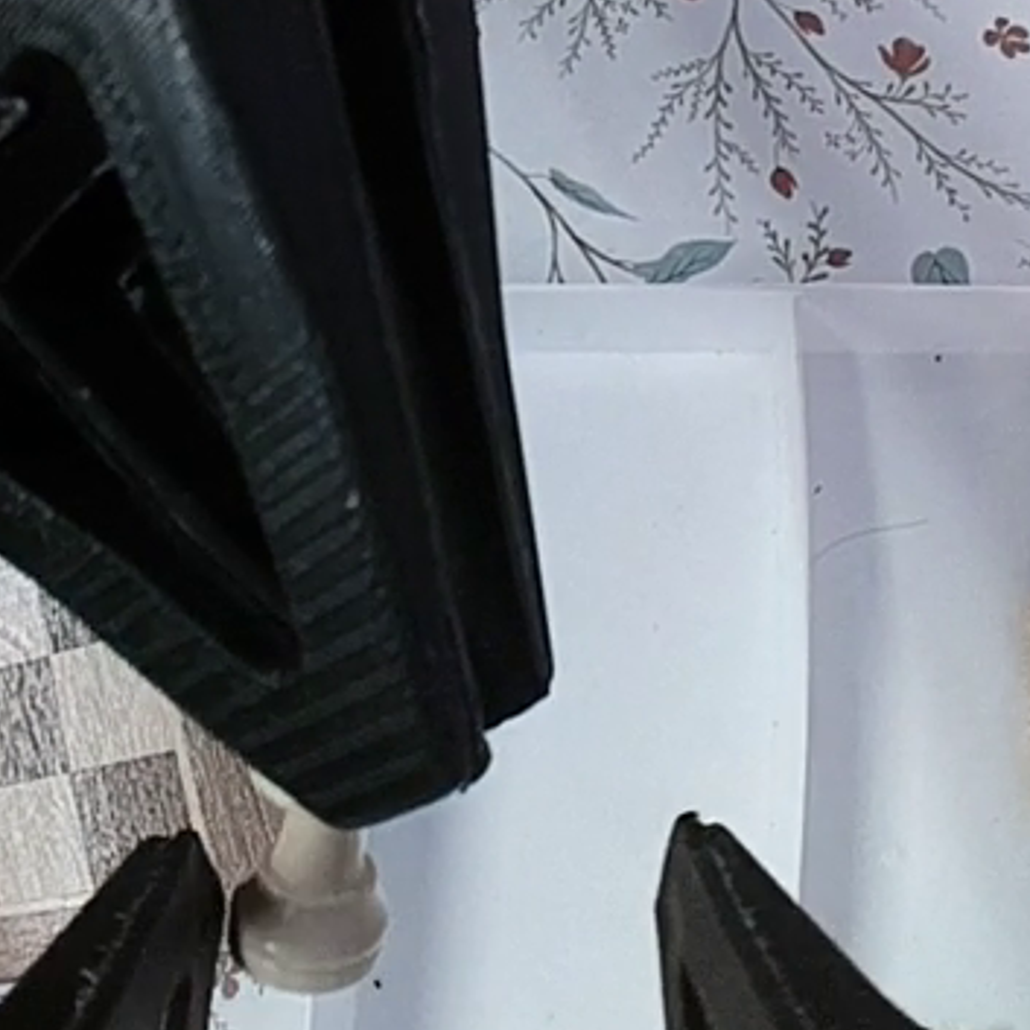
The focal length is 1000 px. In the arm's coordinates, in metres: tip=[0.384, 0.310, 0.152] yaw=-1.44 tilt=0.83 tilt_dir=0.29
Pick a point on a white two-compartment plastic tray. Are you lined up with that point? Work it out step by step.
White two-compartment plastic tray: at (812, 494)
Spot straight below the gripper: (532, 798)
Gap right in the picture ≈ 0.075 m
Gap up in the picture ≈ 0.070 m
Picture right, in the arm's axes = (cos(yaw), sin(yaw)) = (cos(-1.44), sin(-1.44)) = (0.130, -0.991)
Picture up, in the arm's axes = (-sin(yaw), cos(yaw)) = (0.991, 0.130)
Move = gap right × picture right + gap up × picture up = 0.075 × (0.130, -0.991) + 0.070 × (0.991, 0.130) = (0.079, -0.065) m
Target = tip + move = (0.384, 0.310) + (0.079, -0.065) = (0.463, 0.245) m
Length of the move = √(0.079² + (-0.065)²) = 0.102 m
Lined up (within 0.02 m)? 0.102 ≥ 0.02, so no
